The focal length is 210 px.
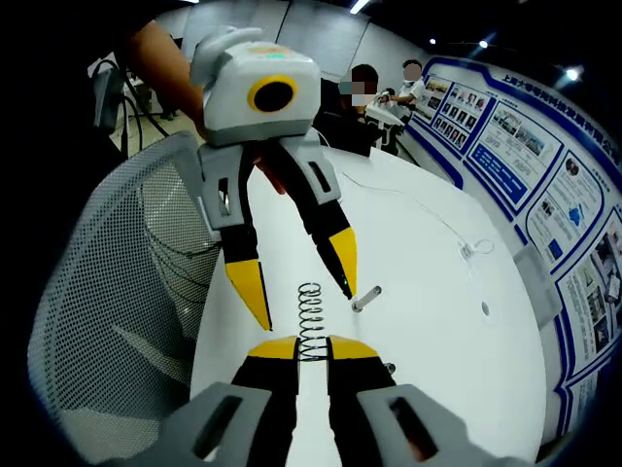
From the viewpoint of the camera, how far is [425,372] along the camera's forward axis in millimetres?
236

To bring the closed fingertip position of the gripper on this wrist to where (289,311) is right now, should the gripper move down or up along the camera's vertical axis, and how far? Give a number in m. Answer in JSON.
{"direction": "down", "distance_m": 0.029}

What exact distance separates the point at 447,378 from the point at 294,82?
1.388 feet

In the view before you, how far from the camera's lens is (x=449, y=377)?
0.765ft

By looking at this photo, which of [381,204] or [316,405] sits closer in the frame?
[316,405]

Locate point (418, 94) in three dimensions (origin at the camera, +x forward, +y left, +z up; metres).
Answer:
(1.843, -1.307, 1.837)

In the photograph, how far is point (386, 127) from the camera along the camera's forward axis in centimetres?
208.5

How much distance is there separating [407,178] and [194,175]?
67.7 cm

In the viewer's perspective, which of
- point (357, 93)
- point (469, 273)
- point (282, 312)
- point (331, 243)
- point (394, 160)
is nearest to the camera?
point (331, 243)

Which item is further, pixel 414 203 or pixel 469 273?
pixel 414 203

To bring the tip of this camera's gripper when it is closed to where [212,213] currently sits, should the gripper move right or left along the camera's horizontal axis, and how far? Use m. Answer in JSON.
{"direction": "left", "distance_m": 0.067}

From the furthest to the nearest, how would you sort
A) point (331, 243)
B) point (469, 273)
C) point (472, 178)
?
point (472, 178) → point (469, 273) → point (331, 243)

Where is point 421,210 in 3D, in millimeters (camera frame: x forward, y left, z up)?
(541, -314, 89)

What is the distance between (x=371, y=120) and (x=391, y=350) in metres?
2.42

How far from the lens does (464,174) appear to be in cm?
219.3

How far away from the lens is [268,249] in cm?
30.3

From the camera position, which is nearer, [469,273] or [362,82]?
[469,273]

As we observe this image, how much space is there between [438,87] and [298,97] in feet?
14.47

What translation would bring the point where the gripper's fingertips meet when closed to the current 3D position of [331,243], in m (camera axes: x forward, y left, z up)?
(0.012, -0.008, 0.060)

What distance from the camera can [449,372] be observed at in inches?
9.47

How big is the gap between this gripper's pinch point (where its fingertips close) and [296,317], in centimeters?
13.1

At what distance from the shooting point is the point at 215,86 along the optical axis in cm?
7.7

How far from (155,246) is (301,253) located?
0.21 m

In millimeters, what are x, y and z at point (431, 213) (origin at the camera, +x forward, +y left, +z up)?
(554, -358, 84)

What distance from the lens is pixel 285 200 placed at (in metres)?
0.39

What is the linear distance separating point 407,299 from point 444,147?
11.104 feet

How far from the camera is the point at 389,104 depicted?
2.21 meters
